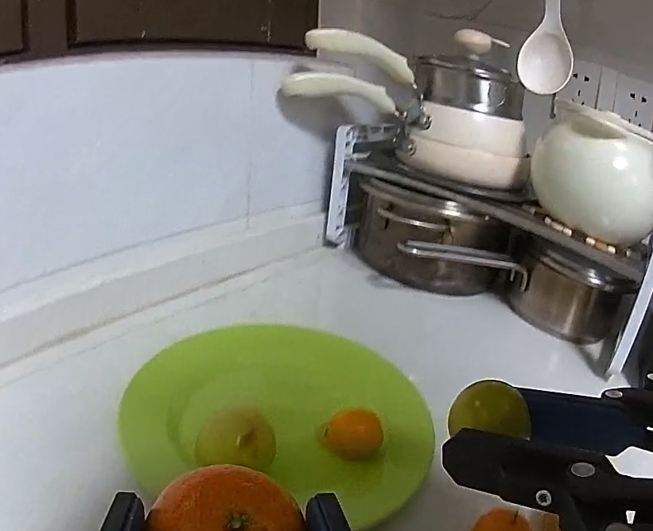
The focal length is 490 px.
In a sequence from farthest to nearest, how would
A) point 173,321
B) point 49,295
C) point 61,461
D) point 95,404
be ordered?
point 173,321 → point 49,295 → point 95,404 → point 61,461

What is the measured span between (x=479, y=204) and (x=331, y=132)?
0.221 meters

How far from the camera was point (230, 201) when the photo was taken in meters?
0.534

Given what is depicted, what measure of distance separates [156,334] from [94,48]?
0.292 meters

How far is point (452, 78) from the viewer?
0.531 metres

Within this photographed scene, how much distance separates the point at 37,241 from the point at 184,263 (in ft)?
0.521

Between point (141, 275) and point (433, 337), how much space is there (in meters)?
0.294

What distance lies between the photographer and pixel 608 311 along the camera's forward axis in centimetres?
51.2

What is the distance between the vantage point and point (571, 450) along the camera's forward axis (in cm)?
11.7

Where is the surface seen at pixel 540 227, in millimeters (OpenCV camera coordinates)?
(224, -49, 478)

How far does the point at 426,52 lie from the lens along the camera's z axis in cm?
63.8

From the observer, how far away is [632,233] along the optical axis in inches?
17.27

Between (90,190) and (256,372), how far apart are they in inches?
8.50

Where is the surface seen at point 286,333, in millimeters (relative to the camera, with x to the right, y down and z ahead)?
(-34, 59, 416)

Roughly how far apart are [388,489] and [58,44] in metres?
0.462

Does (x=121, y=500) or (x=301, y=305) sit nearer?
(x=121, y=500)

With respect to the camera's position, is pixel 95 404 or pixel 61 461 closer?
pixel 61 461

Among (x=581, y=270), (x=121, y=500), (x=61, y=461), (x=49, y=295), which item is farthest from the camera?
(x=581, y=270)

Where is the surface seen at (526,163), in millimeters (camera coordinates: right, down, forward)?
(240, -130, 545)

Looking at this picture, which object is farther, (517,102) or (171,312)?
(517,102)

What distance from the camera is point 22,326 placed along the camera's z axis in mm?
356

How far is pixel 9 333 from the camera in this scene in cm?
34.6

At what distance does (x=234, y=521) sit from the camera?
0.304 ft
